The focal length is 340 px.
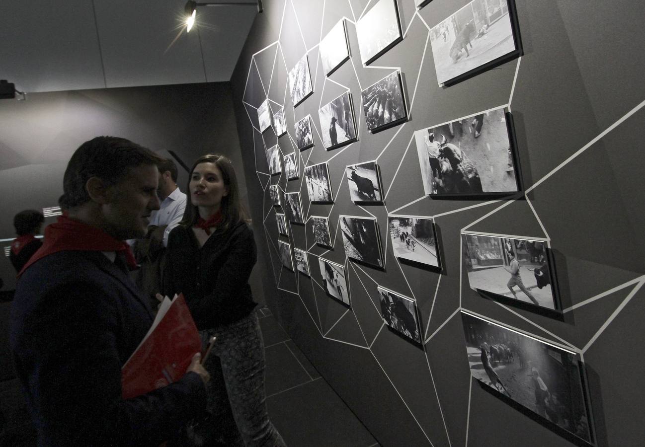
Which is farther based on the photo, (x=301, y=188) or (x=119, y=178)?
(x=301, y=188)

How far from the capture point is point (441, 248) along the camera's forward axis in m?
1.21

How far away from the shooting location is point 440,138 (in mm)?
1099

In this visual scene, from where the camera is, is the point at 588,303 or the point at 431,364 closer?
the point at 588,303

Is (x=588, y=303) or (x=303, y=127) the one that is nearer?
(x=588, y=303)

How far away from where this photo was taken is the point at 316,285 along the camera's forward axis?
103 inches

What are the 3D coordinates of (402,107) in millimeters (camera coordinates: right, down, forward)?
(296, -433, 1260)

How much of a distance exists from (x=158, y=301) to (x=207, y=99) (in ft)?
11.6

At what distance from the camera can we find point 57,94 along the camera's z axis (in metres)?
3.99

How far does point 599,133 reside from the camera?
2.32 ft

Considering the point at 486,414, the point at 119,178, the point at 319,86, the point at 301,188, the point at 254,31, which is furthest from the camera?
the point at 254,31

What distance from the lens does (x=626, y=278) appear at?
0.71 meters

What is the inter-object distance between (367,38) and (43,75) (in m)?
4.37

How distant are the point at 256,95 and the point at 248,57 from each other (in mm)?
403

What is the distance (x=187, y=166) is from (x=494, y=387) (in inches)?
170

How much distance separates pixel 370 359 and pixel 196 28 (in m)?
4.48

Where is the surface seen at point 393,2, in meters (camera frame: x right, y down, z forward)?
(0.25, -0.78, 1.19)

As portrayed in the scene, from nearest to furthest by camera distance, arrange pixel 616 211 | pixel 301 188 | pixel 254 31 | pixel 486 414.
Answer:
1. pixel 616 211
2. pixel 486 414
3. pixel 301 188
4. pixel 254 31

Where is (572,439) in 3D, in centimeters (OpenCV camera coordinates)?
(65, 57, 89)

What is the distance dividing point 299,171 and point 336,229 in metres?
0.67

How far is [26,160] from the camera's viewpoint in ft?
13.0

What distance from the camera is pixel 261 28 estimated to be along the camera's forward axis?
2883 mm

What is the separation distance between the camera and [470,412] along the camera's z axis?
1.24m
